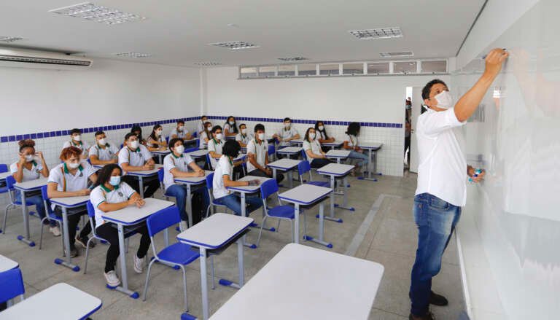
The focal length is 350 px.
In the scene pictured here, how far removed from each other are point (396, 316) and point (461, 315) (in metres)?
0.86

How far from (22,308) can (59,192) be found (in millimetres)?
2593

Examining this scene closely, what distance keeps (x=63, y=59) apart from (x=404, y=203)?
7.17m

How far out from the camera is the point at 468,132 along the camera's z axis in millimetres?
3605

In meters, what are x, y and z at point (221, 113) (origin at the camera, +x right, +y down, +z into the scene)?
(-1.94, -1.55, 11.50)

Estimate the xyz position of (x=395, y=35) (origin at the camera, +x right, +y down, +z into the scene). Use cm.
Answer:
(179, -193, 538)

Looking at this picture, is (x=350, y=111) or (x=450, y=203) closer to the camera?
(x=450, y=203)

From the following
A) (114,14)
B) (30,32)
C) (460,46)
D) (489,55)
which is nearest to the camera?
(489,55)

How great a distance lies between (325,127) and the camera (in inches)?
388

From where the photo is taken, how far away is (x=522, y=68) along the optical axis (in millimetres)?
1616

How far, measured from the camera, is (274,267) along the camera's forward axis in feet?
6.86

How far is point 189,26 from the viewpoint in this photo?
4598 mm

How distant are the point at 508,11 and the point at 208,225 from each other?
288cm

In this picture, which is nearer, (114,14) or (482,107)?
(482,107)

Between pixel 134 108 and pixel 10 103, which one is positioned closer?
pixel 10 103

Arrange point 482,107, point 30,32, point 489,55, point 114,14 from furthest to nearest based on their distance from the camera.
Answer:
1. point 30,32
2. point 114,14
3. point 482,107
4. point 489,55

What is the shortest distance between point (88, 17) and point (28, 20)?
790mm

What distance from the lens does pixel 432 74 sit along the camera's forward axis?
8375 mm

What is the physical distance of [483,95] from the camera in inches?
72.4

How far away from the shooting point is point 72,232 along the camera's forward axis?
4.34 metres

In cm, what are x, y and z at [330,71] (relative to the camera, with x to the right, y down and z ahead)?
(141, -247, 962)

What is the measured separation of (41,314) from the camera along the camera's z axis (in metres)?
1.91

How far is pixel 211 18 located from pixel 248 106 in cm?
687
